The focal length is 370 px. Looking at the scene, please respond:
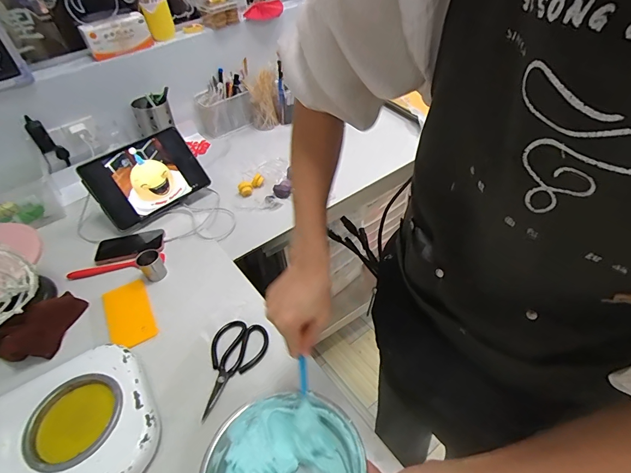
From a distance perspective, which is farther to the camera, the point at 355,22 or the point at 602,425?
the point at 602,425

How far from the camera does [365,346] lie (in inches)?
57.19

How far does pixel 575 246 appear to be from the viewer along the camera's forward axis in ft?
0.848

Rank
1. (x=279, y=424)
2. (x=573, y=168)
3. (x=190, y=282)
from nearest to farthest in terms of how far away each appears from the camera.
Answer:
(x=573, y=168) < (x=279, y=424) < (x=190, y=282)

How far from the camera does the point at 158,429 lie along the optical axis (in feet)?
1.721

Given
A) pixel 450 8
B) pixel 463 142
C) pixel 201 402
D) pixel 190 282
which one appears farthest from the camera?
pixel 190 282

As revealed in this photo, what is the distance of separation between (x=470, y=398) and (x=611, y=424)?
13.7 centimetres

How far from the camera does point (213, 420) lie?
544 mm

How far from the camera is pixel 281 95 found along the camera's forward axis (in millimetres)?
1132

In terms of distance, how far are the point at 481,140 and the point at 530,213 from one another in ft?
0.209

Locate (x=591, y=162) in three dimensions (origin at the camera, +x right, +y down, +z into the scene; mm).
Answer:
(151, -40, 202)

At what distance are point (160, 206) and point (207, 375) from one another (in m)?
0.466

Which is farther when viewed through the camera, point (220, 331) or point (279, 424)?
point (220, 331)

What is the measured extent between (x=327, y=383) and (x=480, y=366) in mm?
263

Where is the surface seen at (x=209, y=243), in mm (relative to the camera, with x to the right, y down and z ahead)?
(-236, 15, 827)

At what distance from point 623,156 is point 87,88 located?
1.190 meters

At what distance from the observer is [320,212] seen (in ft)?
1.490

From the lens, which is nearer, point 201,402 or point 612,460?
point 612,460

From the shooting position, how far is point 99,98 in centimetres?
104.9

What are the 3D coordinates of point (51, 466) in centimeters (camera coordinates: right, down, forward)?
(-34.3, 30.0, 48.2)

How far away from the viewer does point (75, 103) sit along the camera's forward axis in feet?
3.354

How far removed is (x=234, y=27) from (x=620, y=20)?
118.3 cm

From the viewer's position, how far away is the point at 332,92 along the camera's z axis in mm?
355
